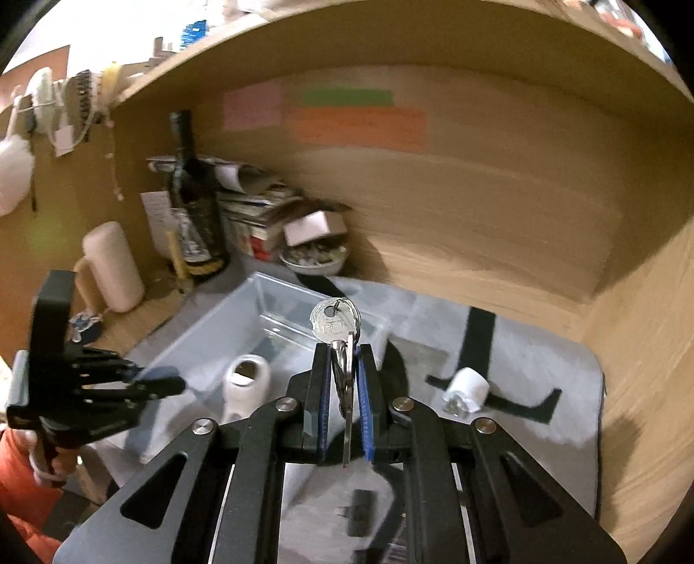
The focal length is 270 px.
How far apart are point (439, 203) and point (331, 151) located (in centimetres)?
18.1

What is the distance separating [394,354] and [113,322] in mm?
458

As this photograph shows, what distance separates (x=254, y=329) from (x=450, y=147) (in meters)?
0.346

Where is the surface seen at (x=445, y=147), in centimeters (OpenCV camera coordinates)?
(13.9, -18.6, 30.1)

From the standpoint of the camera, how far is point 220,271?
37.8 centimetres

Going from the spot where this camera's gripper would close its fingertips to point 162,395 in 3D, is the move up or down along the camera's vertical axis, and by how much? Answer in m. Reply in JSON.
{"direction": "down", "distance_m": 0.057}

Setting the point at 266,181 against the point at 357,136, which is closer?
the point at 357,136

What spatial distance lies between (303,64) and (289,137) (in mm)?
132

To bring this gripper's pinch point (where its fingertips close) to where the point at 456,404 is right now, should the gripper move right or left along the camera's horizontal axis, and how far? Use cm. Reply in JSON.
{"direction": "right", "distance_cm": 11.6}

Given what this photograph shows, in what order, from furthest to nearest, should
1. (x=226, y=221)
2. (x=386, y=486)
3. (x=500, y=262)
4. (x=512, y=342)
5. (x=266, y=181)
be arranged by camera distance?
1. (x=266, y=181)
2. (x=226, y=221)
3. (x=500, y=262)
4. (x=512, y=342)
5. (x=386, y=486)

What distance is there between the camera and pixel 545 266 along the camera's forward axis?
310 millimetres

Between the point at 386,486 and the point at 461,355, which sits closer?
the point at 386,486

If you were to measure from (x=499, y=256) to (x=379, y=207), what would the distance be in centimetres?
19.7

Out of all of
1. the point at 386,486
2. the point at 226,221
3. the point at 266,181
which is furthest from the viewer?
the point at 266,181

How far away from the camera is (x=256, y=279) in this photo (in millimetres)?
297

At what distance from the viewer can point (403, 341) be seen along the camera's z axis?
31.6cm

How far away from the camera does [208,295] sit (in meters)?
0.371

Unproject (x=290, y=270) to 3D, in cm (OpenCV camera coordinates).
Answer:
(-7.5, -2.7, 39.4)

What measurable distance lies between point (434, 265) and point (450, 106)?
0.792ft

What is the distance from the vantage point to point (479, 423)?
0.211 feet

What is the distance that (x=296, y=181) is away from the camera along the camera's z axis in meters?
0.431

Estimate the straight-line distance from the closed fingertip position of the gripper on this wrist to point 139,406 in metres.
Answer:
0.167

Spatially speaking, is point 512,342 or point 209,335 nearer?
point 209,335

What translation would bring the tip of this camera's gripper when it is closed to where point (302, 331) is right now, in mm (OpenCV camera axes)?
(-46, 15, 184)

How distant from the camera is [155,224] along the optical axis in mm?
415

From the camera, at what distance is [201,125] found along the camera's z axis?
0.444 meters

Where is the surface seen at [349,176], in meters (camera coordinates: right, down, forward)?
(0.014, -0.172, 0.387)
